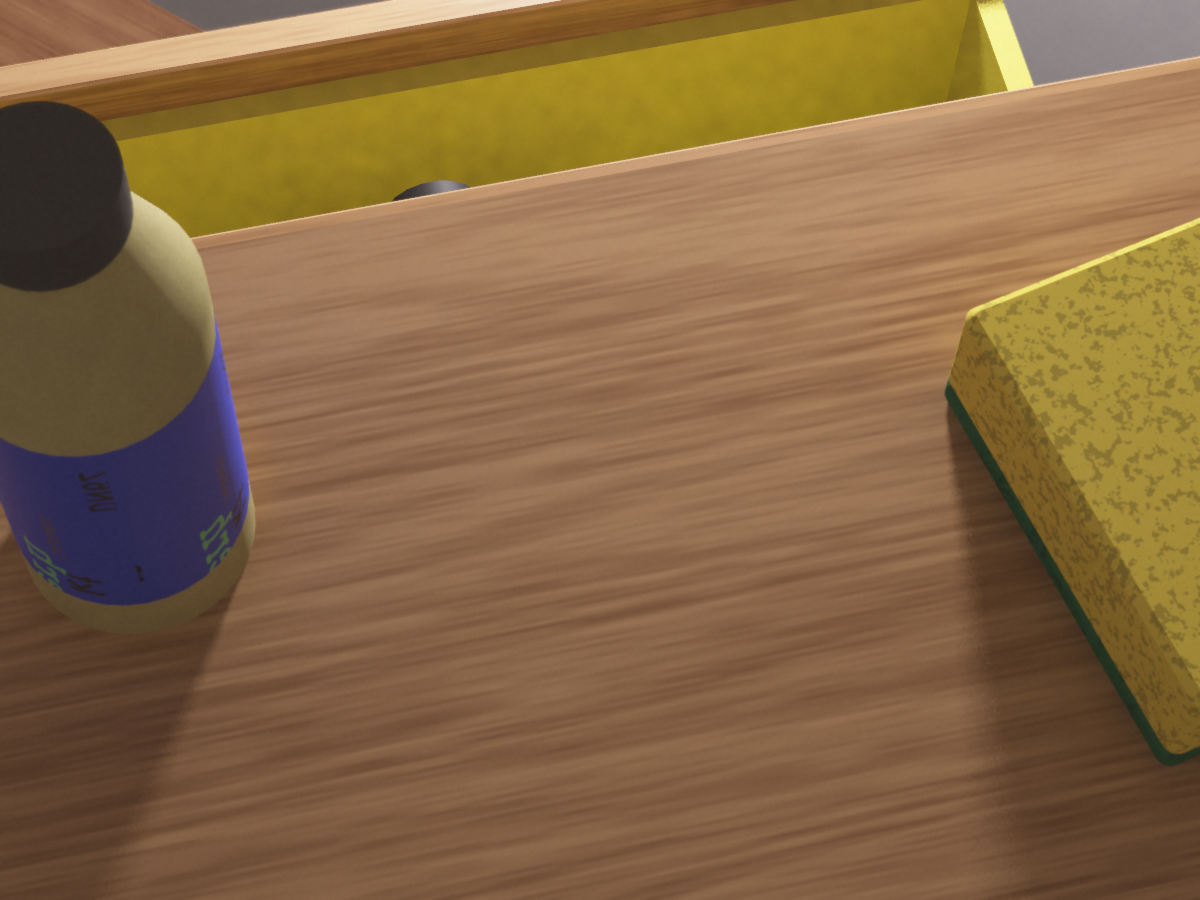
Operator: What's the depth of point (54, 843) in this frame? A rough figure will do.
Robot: 54 centimetres
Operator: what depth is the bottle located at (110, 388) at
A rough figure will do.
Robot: 47 centimetres
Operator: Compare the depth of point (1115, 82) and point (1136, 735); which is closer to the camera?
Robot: point (1136, 735)
